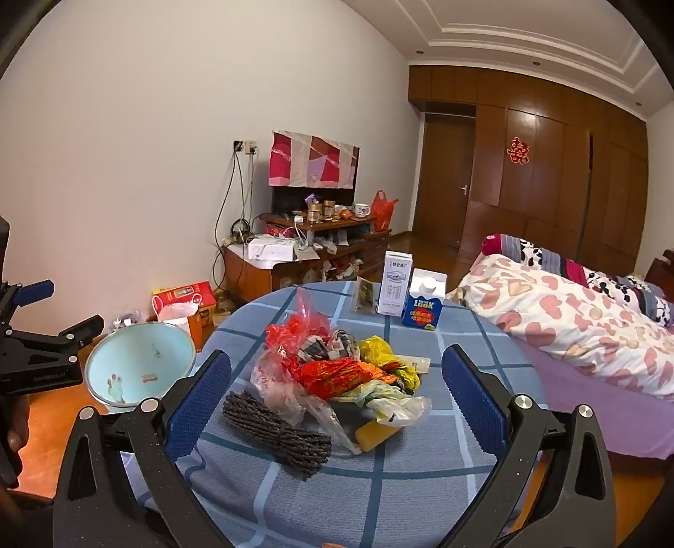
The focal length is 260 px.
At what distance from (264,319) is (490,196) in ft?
11.18

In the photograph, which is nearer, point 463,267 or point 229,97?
point 229,97

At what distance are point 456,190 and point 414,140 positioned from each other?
102.7 cm

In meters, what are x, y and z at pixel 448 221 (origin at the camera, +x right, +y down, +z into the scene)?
(1.807, -0.863, 3.744)

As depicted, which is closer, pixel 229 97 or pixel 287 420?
pixel 287 420

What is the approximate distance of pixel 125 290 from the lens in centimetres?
112.3

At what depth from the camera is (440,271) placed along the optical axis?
2808 millimetres

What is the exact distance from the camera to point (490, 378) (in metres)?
0.08

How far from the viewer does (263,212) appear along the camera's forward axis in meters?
1.79

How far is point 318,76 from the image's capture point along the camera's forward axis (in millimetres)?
1728

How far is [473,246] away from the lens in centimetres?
321.1

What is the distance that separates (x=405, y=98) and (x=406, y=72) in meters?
0.45

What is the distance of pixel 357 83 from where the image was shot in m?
2.14

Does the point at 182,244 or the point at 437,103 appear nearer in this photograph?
the point at 182,244

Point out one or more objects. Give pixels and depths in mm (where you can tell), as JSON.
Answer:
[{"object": "bed", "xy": [568, 329]}, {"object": "worktop", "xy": [421, 484], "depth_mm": 198}, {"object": "yellow block", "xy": [374, 434], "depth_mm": 252}, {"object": "cluttered wooden TV cabinet", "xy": [303, 252], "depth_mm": 1487}]

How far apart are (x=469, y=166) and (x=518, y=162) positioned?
0.90 m

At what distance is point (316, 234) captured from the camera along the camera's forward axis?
5.644ft

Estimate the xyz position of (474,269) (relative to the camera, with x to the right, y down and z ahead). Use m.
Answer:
(0.838, -0.044, 1.380)
